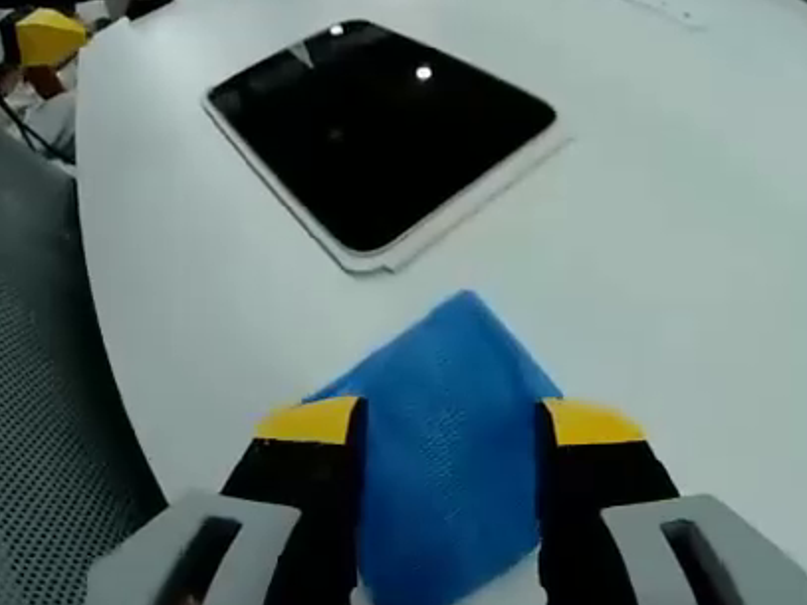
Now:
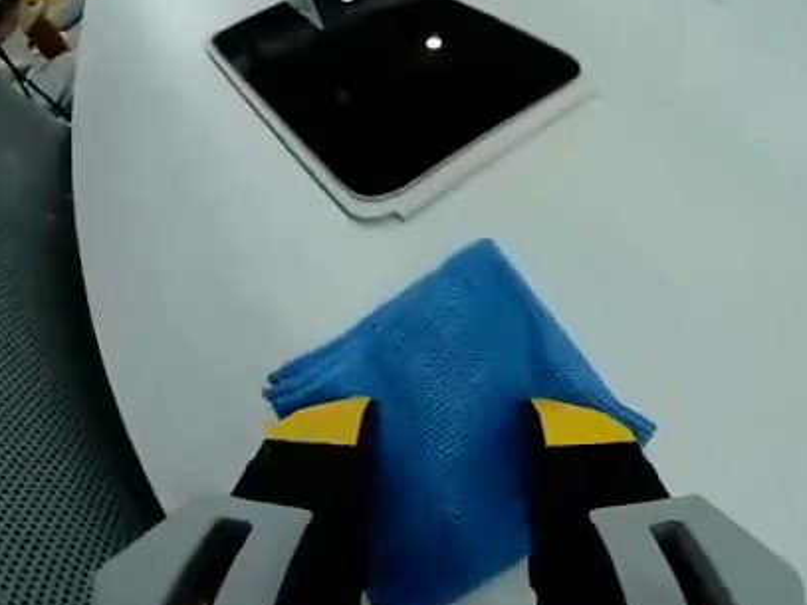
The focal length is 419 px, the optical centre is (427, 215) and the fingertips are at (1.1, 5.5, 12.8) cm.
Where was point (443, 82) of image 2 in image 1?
[427, 133]
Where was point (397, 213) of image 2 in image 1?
[387, 266]
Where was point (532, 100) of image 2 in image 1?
[511, 149]
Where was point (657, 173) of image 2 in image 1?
[632, 212]
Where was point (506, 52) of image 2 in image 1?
[486, 102]
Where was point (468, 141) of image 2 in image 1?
[452, 194]
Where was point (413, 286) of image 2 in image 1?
[402, 336]
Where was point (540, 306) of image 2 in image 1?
[521, 349]
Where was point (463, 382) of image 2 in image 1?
[453, 415]
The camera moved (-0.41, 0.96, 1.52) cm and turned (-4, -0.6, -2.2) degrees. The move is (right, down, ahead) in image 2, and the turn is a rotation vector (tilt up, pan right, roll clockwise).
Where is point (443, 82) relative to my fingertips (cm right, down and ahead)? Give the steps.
Match in image 1: (427, 133)
Lens distortion: too large to triangulate
Depth by eye ≈ 22.0 cm
Right of the camera ≈ 0.8 cm
Down from the camera ≈ -7.3 cm
Offset = (right, down, depth) − fingertips = (0.8, -7.3, 22.0) − (1.1, 5.5, 12.8) = (-0.3, -12.8, 9.2) cm
Between the fingers? no
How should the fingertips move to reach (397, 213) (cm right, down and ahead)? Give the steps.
Match in image 1: (387, 266)
Lens distortion: small
Without the rotation = (387, 266) rotated by (4, 0.6, 2.2) degrees = (390, 235)
Shift in y = 235 − 213 = 22 px
Pixels from centre = 235 − 215 = 20 px
Depth = (focal length × move down − pixels from centre × move ahead) / shift = (419 × 0.96 − 20 × 1.52) / 22 = (402.24 − 30.4) / 22 = 371.84 / 22 = 16.9 cm
Right of the camera = (x − centre x) × depth / focal length = (397 − 427) × 16.9 / 419 = -1.2 cm
Down from the camera = (y − centre y) × depth / focal length = (213 − 215) × 16.9 / 419 = -0.1 cm
Offset = (right, down, depth) − fingertips = (-1.2, -0.1, 16.9) − (1.1, 5.5, 12.8) = (-2.3, -5.6, 4.1) cm
Between the fingers? no
